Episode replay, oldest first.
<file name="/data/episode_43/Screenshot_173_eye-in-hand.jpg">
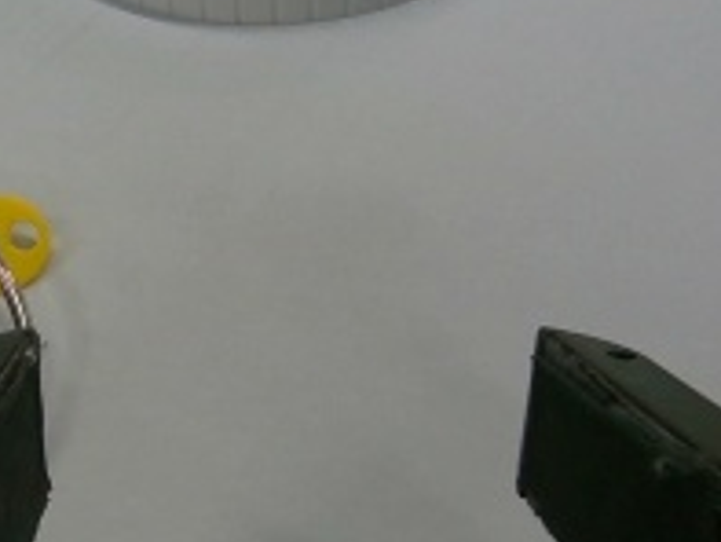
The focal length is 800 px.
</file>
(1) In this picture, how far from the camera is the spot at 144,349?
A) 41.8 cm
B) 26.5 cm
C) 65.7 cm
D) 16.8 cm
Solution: D
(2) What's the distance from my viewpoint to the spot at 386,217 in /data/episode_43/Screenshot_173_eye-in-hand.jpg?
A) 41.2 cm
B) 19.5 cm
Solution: B
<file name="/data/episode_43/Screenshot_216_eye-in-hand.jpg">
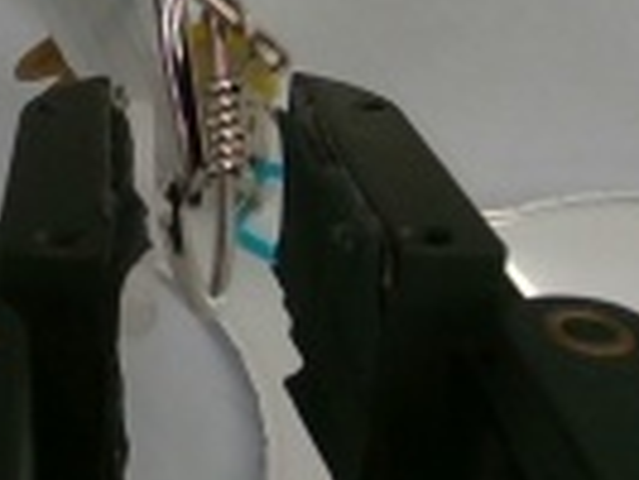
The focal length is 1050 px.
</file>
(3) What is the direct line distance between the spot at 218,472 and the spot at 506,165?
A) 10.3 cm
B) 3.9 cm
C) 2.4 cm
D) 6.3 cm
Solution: A
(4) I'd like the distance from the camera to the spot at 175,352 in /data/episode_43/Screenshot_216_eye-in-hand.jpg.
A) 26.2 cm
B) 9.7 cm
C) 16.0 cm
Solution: A
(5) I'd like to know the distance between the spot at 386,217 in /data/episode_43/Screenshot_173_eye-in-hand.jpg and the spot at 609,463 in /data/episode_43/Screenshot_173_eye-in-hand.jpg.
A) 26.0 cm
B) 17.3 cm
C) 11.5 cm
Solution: C
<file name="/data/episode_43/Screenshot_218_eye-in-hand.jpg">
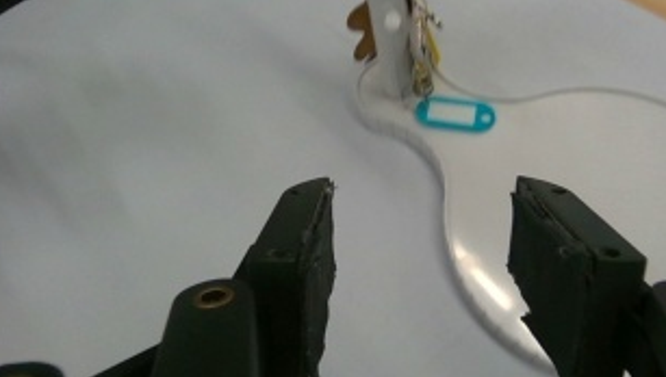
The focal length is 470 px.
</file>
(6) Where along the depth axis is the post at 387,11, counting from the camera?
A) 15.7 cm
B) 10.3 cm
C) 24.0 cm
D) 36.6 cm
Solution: C
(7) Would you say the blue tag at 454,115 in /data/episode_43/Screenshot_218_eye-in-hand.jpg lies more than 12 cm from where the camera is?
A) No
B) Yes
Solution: B
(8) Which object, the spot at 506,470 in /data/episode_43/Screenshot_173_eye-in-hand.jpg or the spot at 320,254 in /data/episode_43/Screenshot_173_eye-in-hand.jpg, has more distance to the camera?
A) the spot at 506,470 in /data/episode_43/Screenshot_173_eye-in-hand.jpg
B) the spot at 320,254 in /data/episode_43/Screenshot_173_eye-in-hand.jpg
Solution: B
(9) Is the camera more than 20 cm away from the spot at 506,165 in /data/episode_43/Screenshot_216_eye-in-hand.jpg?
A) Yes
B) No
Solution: A
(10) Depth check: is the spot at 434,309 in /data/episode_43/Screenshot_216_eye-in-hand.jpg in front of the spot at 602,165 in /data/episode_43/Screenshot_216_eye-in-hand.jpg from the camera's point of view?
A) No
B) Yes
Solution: B
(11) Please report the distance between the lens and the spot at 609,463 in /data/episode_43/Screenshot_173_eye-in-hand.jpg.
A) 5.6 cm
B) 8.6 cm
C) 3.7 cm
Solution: B
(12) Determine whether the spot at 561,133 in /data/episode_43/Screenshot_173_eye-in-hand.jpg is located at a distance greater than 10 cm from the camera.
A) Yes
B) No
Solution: A
